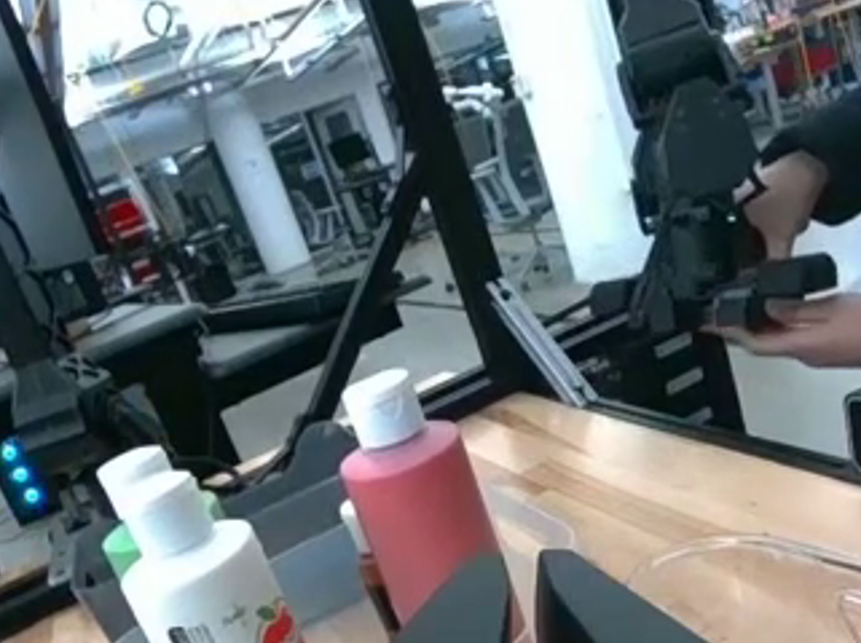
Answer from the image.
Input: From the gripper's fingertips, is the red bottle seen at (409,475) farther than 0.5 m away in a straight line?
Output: No.
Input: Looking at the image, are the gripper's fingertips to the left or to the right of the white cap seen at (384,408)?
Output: Right.
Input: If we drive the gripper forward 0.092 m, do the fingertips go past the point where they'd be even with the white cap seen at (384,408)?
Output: No.
